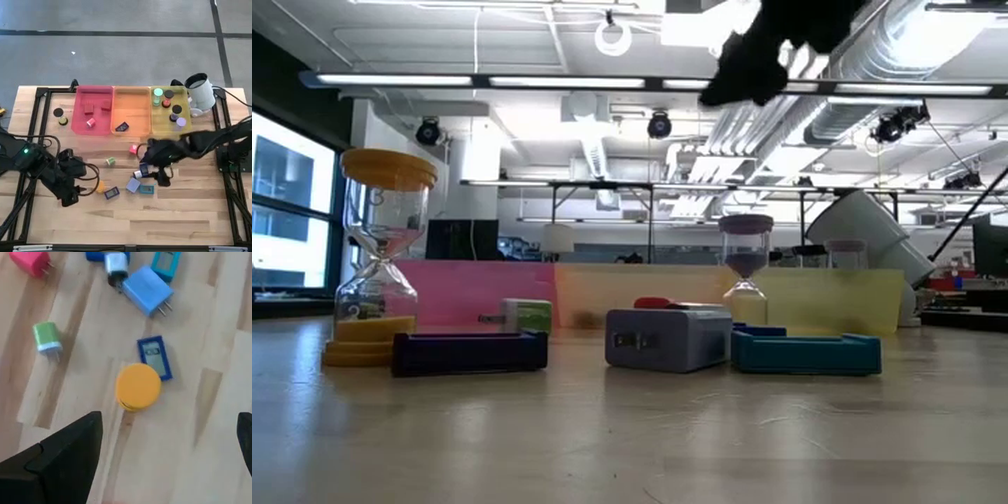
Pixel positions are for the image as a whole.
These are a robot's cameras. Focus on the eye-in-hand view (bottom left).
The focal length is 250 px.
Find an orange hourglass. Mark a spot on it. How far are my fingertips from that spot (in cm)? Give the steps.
Where the fingertips would meet: pixel (169, 426), depth: about 11.0 cm
Orange hourglass: pixel (137, 386), depth: about 24.3 cm
Forward = object depth - fingertip depth = 24.3 - 11.0 = 13.3 cm
Right of the fingertips: about -1.8 cm
Down from the fingertips: about -1.6 cm
Total distance = sqrt(forward^2 + right^2 + down^2) = sqrt(13.3^2 + (-1.8)^2 + (-1.6)^2) = 13.5 cm
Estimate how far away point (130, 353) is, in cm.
34.8
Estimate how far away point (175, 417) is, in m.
0.342
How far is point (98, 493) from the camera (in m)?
0.318
